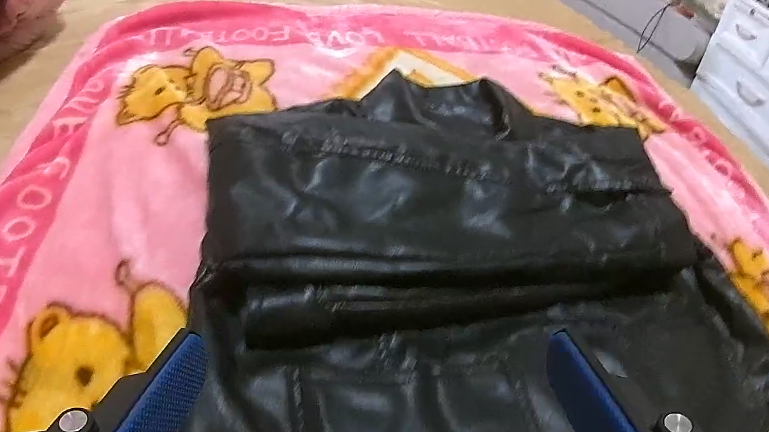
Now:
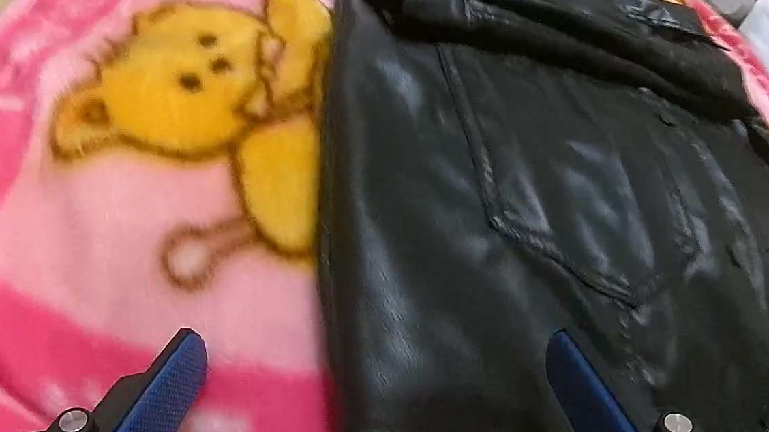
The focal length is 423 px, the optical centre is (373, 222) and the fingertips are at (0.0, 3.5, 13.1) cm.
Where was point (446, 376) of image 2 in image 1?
out of view
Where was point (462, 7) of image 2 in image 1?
[316, 301]
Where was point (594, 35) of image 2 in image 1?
[486, 277]
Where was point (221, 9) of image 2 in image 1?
[95, 321]
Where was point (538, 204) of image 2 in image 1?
out of view
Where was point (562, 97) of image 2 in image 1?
[423, 404]
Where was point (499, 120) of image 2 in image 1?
out of view
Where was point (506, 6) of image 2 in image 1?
[370, 282]
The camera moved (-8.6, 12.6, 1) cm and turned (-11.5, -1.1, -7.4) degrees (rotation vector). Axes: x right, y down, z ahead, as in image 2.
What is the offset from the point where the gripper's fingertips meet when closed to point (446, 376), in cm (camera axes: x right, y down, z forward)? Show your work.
In image 1: out of view, so can't triangulate
Depth ~ 11.1 cm
Right of the camera ~ 2.0 cm
Down from the camera ~ 4.3 cm
From the fingertips = (right, down, depth) - fingertips = (2.0, 4.3, 11.1) - (0.0, 3.5, 13.1) = (2.0, 0.8, -2.0) cm
Between the fingers? maybe
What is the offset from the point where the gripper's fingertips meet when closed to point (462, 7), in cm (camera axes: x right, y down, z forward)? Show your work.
In image 1: (316, 301)
Lens distortion: too large to triangulate
Depth ~ 23.1 cm
Right of the camera ~ 5.5 cm
Down from the camera ~ -13.2 cm
From the fingertips = (right, down, depth) - fingertips = (5.5, -13.2, 23.1) - (0.0, 3.5, 13.1) = (5.5, -16.7, 10.0) cm
Between the fingers? no
